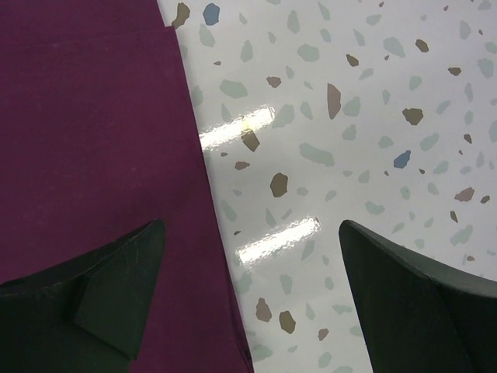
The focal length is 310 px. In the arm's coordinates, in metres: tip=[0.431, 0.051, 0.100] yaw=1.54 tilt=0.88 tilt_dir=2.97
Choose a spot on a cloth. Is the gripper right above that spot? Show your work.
Cloth: pixel (102, 158)
Going straight down, the gripper lands at: (234, 213)
Gap right in the picture ~ -0.092 m
Gap up in the picture ~ 0.039 m
Picture right, in the arm's axes = (cos(yaw), sin(yaw)) = (cos(1.54), sin(1.54)) = (0.031, 1.000)
Picture up, in the arm's axes = (-sin(yaw), cos(yaw)) = (-1.000, 0.031)
Move = gap right * picture right + gap up * picture up = -0.092 * (0.031, 1.000) + 0.039 * (-1.000, 0.031) = (-0.042, -0.091) m
New position = tip + move = (0.431, 0.051) + (-0.042, -0.091) = (0.389, -0.040) m
Length of the move = sqrt((-0.042)**2 + (-0.091)**2) = 0.100 m
Lined up (within 0.02 m)? 0.100 >= 0.02, so no
